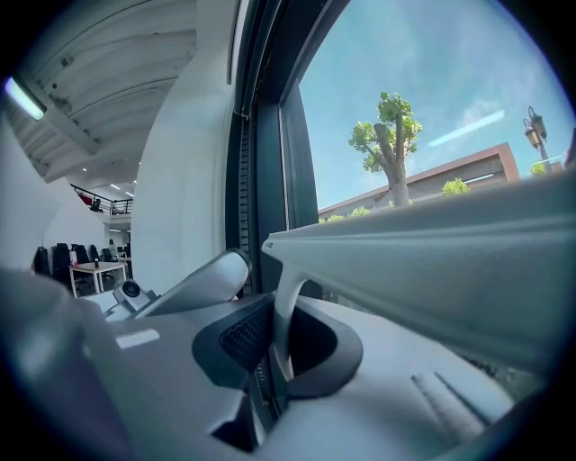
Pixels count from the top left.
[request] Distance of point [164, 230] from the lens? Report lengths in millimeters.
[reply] The depth is 234 mm.
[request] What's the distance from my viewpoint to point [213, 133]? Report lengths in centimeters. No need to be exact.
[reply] The depth is 28 cm.
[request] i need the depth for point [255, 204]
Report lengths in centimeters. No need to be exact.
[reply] Its depth is about 25 cm.
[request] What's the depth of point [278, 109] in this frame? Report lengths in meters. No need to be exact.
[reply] 0.27 m, roughly.
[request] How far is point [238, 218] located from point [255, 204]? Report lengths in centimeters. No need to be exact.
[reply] Somewhere around 4 cm.
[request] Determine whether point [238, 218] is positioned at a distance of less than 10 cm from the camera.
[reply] no
